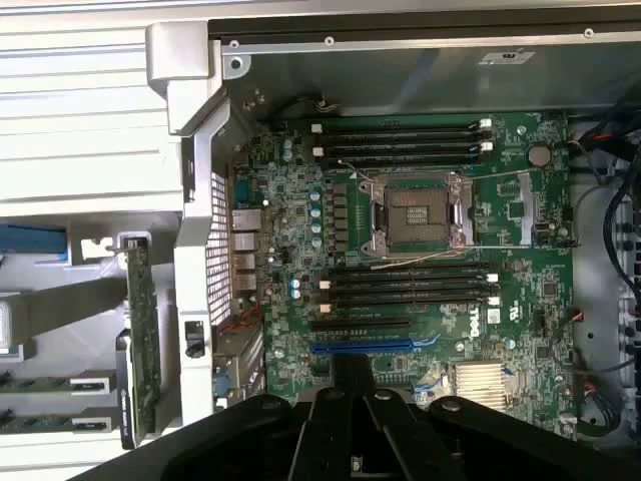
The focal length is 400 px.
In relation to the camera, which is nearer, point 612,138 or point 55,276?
point 612,138

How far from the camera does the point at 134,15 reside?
37.5 centimetres

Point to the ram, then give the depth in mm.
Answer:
(48, 383), 366 mm

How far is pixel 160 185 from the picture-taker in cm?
37.7

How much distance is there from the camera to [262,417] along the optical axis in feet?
0.309

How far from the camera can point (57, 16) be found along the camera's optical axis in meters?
0.376

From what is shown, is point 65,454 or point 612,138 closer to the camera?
point 612,138

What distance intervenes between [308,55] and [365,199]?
0.163 meters

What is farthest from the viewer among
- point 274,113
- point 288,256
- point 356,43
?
point 288,256

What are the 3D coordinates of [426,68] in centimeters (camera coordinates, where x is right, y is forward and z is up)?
(6.9, 25.3, 11.4)

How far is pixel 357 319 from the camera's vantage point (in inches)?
14.04

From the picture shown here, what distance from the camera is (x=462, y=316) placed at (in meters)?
0.357

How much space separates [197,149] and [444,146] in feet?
0.741

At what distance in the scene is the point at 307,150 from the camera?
35.4 cm

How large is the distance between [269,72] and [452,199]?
0.645 feet

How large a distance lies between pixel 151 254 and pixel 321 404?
0.935ft

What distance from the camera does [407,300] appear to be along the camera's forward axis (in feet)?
1.164

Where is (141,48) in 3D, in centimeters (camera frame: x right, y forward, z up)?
(-17.1, 37.6, 18.9)
